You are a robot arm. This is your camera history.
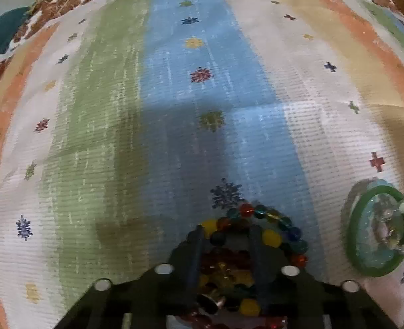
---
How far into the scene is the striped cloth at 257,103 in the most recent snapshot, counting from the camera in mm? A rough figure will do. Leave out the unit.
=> 160
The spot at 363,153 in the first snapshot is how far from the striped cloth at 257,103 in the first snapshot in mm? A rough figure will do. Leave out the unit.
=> 104
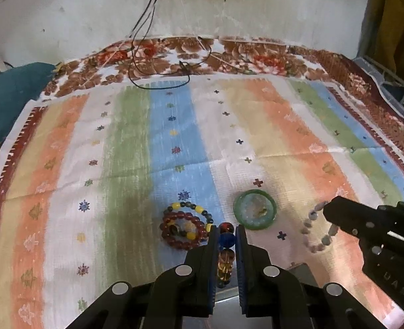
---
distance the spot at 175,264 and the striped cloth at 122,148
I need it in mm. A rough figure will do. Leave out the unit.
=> 275
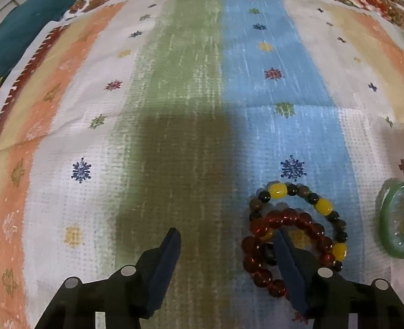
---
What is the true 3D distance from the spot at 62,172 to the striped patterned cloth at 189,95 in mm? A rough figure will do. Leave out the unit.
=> 149
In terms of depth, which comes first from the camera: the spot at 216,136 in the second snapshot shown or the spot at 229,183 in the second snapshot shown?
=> spot at 229,183 in the second snapshot shown
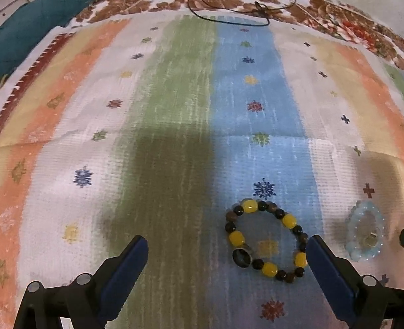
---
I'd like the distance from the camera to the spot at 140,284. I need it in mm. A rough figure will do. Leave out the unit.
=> 143
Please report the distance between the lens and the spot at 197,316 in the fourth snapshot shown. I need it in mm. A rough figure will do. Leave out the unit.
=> 130
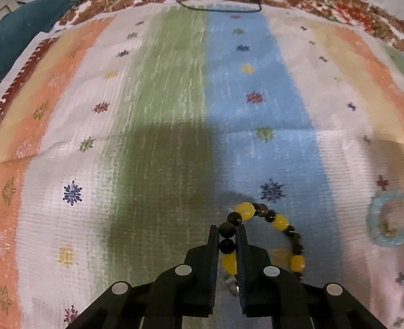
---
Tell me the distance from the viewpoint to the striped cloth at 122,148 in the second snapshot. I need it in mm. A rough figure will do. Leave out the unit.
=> 429
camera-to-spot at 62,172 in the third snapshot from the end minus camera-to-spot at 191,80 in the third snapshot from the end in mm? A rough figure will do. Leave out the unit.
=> -34
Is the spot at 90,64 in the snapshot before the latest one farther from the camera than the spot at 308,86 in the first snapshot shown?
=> yes
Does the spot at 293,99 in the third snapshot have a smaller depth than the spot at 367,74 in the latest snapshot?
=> yes
